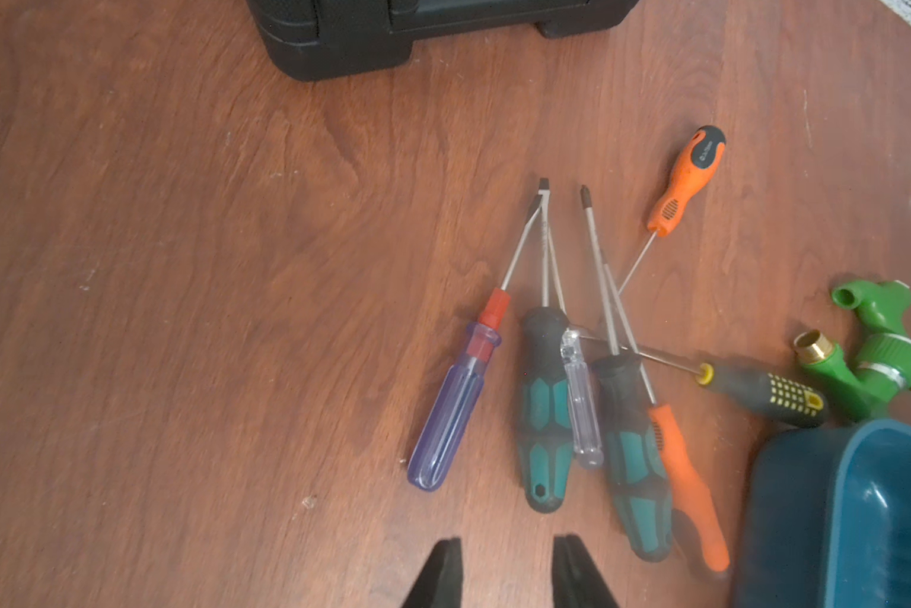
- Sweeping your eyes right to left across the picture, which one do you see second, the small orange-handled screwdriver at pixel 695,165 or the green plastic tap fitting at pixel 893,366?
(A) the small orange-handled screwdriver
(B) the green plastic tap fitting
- A
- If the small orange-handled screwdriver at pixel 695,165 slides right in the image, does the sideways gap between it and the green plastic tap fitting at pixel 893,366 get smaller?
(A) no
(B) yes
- B
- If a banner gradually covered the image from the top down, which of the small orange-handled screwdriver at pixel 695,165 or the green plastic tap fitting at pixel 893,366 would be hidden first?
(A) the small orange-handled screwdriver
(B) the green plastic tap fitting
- A
